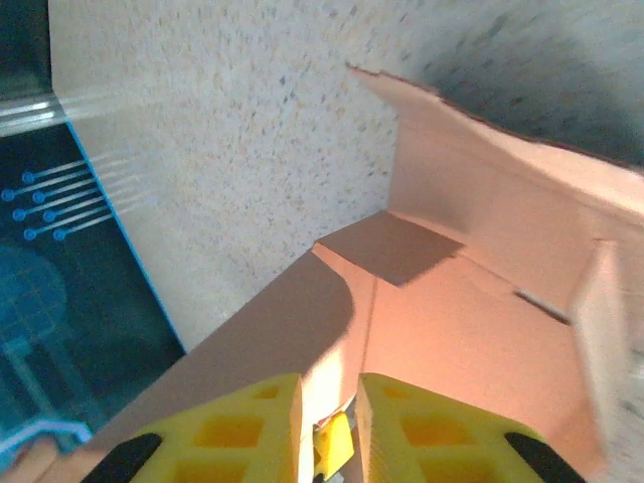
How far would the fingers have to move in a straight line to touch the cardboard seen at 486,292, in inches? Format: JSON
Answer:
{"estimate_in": 3.5}
